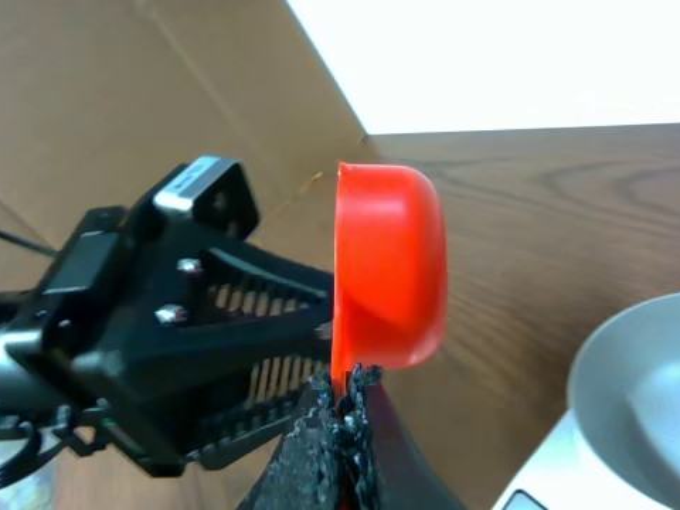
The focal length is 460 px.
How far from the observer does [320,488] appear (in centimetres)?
6.1

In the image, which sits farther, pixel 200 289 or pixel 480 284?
pixel 480 284

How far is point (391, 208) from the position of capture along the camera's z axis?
110mm

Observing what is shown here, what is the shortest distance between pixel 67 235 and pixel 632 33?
2.778 ft

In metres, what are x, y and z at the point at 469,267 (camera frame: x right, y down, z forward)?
(0.138, 0.013, 0.493)

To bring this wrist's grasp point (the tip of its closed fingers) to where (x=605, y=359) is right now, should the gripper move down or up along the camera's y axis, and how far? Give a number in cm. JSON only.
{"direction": "down", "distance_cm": 2.3}

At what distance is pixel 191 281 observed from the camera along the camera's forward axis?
0.517 ft

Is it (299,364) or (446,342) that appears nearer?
(299,364)

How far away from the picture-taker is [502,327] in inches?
16.08

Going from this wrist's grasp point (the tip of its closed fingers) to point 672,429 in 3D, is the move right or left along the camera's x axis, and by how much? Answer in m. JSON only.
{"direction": "right", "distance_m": 0.178}

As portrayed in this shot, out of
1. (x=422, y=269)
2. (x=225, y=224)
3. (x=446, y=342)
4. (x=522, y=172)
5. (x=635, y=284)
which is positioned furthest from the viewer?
(x=522, y=172)

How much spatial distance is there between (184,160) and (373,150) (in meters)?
0.358

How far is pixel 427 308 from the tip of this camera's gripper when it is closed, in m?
0.035

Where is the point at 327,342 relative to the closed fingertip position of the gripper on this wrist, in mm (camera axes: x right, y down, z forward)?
(-2, -7, 51)

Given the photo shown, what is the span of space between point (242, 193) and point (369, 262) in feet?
0.434

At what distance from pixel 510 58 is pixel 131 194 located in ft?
2.125

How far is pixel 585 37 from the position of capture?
19.32 inches

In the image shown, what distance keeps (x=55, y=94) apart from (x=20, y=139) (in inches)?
3.63

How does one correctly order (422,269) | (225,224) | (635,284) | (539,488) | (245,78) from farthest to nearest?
1. (245,78)
2. (635,284)
3. (539,488)
4. (225,224)
5. (422,269)

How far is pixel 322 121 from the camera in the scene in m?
0.949

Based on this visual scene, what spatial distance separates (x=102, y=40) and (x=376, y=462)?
87.1cm

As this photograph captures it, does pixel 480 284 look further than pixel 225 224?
Yes

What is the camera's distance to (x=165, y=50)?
78.6cm

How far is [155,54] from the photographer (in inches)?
30.71

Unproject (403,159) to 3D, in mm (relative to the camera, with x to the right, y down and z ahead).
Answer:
(108, -165, 795)

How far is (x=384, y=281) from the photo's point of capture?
10.8 cm

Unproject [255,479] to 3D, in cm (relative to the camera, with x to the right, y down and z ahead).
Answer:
(-8.0, 21.3, 43.3)
